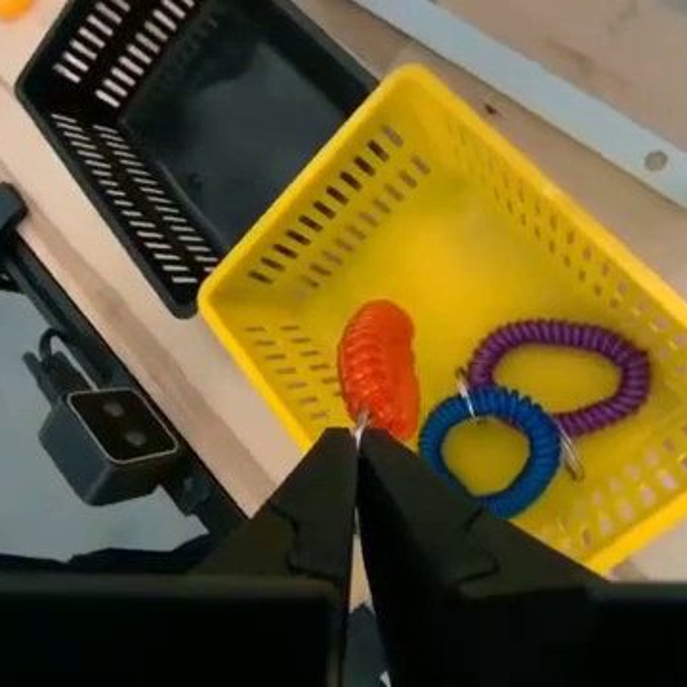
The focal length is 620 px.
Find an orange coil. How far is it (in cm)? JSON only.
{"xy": [378, 380], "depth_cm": 12.9}
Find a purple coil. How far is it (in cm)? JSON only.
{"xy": [552, 333], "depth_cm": 22.2}
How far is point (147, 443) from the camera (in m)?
0.277
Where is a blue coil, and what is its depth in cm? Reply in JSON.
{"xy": [500, 403], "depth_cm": 21.7}
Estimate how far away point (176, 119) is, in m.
0.312
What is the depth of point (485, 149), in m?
0.194
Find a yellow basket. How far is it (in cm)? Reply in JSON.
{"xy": [420, 220], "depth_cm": 25.2}
